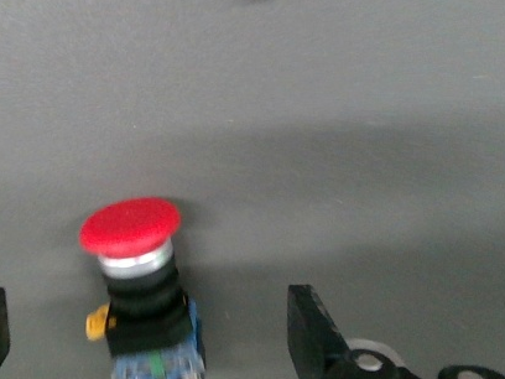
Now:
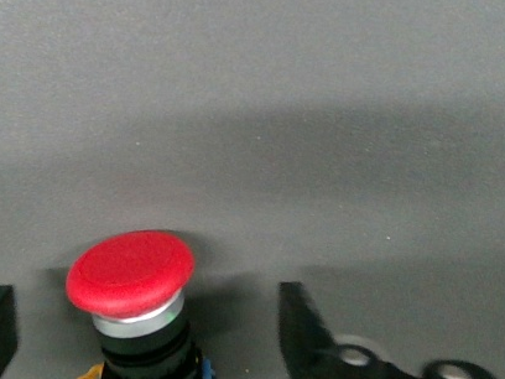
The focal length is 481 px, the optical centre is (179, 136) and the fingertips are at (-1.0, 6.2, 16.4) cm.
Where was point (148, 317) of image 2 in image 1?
[143, 261]
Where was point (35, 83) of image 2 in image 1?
[52, 79]
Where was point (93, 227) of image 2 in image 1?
[98, 197]
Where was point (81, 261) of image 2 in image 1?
[89, 219]
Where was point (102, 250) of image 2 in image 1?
[106, 211]
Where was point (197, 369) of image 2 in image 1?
[184, 306]
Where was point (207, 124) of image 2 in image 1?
[189, 111]
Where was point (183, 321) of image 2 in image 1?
[173, 265]
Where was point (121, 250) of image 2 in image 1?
[122, 210]
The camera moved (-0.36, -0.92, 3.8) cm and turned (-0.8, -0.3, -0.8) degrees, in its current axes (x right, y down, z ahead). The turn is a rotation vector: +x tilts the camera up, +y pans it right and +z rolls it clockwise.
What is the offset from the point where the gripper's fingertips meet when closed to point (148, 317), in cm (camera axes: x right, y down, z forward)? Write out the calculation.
In image 1: (143, 261)
Lens distortion: small
Without the rotation = (143, 261) rotated by (0.8, 0.3, 0.8) degrees = (144, 253)
Disparity in y = 253 - 317 = -64 px
Pixels from centre = 253 - 136 = 117 px
Depth = (focal length × move down - pixels from centre × move ahead) / disparity = (481 × (-0.92) - 117 × 3.8) / (-64) = (-442.52 - 444.6) / (-64) = -887.12 / (-64) = 13.9 cm
Right of the camera = (x - centre x) × depth / focal length = (148 - 179) × 13.9 / 481 = -0.9 cm
Down from the camera = (y - centre y) × depth / focal length = (317 - 136) × 13.9 / 481 = 5.2 cm
From the fingertips = (right, down, depth) - fingertips = (-0.9, 5.2, 13.9) - (-1.0, 6.2, 16.4) = (0.1, -1.0, -2.5) cm
Between the fingers? maybe
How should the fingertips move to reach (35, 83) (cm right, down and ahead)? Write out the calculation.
In image 1: (52, 79)
Lens distortion: small
Without the rotation = (52, 79) rotated by (0.8, 0.3, 0.8) degrees = (55, 71)
Disparity in x = 55 - 35 = 20 px
Pixels from centre = 55 - 179 = -124 px
Depth = (focal length × move right - pixels from centre × move ahead) / disparity = (481 × (-0.36) - (-124) × 3.8) / 20 = (-173.16 - (-471.2)) / 20 = 298.04 / 20 = 14.9 cm
Right of the camera = (x - centre x) × depth / focal length = (35 - 179) × 14.9 / 481 = -4.5 cm
Down from the camera = (y - centre y) × depth / focal length = (83 - 136) × 14.9 / 481 = -1.6 cm
From the fingertips = (right, down, depth) - fingertips = (-4.5, -1.6, 14.9) - (-1.0, 6.2, 16.4) = (-3.5, -7.8, -1.5) cm
Between the fingers? no
